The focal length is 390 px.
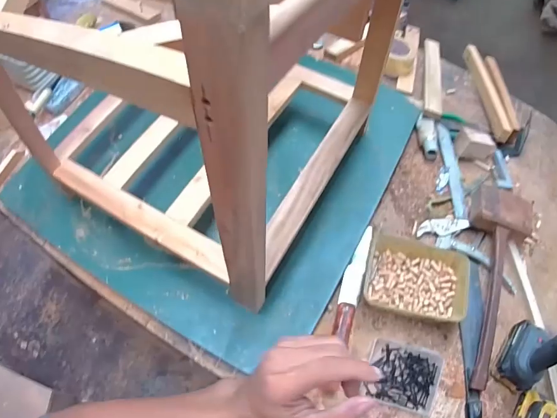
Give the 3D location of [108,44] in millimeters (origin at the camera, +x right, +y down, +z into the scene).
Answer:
(-121, -120, 245)

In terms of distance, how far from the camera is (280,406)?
10.72 inches

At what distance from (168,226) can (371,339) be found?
1.188 feet

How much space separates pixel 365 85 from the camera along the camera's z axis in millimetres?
646

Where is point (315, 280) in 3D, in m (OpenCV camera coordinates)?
(0.057, 0.111, 0.603)

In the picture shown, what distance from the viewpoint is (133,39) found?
245 mm

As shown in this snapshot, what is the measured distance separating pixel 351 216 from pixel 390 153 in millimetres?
181

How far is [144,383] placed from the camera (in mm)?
1310

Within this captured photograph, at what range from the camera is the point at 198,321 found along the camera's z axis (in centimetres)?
56.6

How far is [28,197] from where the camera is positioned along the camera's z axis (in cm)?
66.3

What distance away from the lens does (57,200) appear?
2.134 ft

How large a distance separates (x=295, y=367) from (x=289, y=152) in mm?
509

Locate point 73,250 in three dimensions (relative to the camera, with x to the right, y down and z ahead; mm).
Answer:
(-359, 69, 616)

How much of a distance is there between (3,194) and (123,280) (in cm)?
37.8

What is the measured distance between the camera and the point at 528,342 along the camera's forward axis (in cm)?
51.9

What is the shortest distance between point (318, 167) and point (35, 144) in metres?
0.452

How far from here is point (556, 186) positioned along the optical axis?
78.8 centimetres
